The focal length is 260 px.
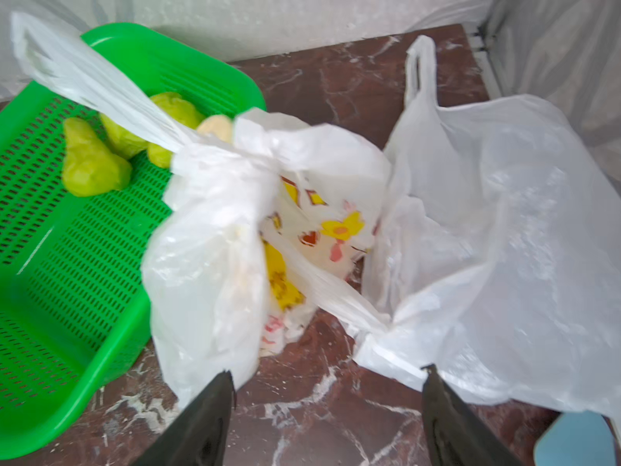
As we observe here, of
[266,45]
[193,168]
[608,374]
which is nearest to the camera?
[193,168]

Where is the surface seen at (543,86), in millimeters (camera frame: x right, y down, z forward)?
(332, -194, 354)

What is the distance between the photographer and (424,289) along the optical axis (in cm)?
22.8

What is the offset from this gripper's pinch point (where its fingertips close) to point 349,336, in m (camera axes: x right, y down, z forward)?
(0.038, 0.058, 0.198)

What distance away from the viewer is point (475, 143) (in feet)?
0.87

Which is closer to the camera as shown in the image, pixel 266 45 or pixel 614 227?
pixel 614 227

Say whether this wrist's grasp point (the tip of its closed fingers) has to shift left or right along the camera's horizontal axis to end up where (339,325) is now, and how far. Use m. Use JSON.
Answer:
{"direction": "right", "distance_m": 0.028}

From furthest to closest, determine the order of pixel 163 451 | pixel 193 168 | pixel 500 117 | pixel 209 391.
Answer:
pixel 500 117
pixel 193 168
pixel 209 391
pixel 163 451

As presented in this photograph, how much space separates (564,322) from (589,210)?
0.09 meters

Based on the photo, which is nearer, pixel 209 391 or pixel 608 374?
pixel 209 391

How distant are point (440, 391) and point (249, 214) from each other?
0.12m

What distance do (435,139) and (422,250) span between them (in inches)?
4.56

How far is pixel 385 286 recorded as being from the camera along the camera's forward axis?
250mm

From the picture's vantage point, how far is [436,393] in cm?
8.1

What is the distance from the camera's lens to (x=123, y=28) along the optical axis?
322mm

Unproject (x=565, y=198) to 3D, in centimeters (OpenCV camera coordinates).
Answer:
(22.6, -2.8, 21.8)

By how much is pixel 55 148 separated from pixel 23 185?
0.172 ft

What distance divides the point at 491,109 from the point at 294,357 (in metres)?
0.34

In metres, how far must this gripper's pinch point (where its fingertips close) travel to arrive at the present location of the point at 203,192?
0.12

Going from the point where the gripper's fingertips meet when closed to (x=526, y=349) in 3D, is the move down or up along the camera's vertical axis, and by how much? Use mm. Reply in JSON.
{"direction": "down", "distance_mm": 44}

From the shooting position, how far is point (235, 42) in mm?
424

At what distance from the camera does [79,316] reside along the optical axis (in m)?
0.33

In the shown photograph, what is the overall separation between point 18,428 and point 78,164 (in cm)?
23.7

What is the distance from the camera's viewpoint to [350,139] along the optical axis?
182mm

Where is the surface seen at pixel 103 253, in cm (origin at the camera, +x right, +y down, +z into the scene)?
(-26.4, 2.5, 35.0)

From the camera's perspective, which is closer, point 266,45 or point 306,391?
point 306,391

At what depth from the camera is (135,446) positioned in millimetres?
289
